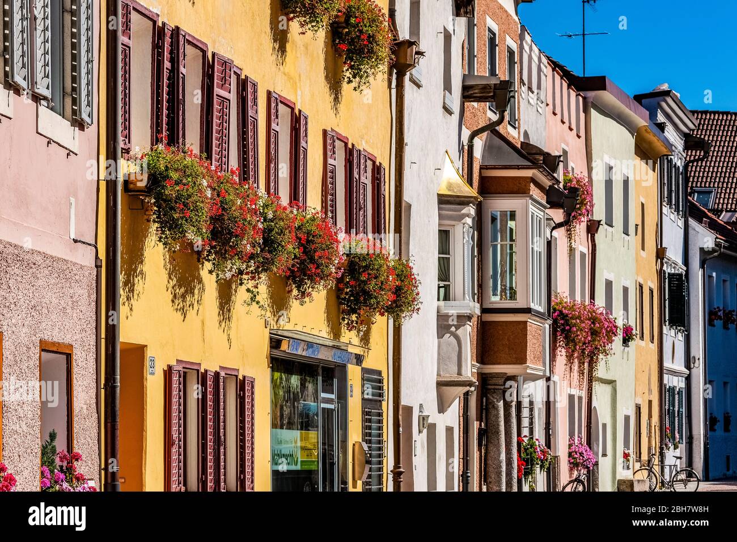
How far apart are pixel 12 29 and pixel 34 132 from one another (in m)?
0.90

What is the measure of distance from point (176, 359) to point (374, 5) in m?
7.59

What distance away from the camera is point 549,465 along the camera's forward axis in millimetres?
31234

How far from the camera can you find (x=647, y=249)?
44.7 m

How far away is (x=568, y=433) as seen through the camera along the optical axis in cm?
3459

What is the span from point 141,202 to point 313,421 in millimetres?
6206

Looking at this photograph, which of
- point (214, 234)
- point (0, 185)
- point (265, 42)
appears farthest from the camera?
point (265, 42)

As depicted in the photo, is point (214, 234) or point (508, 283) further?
point (508, 283)

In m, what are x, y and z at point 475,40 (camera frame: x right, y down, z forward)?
(1.95, -4.20, 27.83)

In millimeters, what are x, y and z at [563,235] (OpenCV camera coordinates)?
(4377, -796, 34312)

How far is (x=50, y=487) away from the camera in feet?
36.2

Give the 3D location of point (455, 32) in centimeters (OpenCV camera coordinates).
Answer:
(151, -412, 2641)

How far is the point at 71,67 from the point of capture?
12008 millimetres

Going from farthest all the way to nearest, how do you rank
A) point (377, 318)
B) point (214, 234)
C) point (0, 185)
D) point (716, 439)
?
point (716, 439), point (377, 318), point (214, 234), point (0, 185)

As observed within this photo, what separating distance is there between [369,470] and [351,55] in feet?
18.6

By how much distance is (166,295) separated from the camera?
45.5ft

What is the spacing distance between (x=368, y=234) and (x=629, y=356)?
21.2m

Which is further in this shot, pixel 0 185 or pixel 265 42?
pixel 265 42

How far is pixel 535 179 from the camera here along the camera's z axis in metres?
28.3

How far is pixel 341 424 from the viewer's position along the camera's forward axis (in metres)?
20.0

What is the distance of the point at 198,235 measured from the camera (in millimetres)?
13578

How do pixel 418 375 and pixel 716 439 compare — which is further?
pixel 716 439

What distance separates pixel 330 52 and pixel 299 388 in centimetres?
446
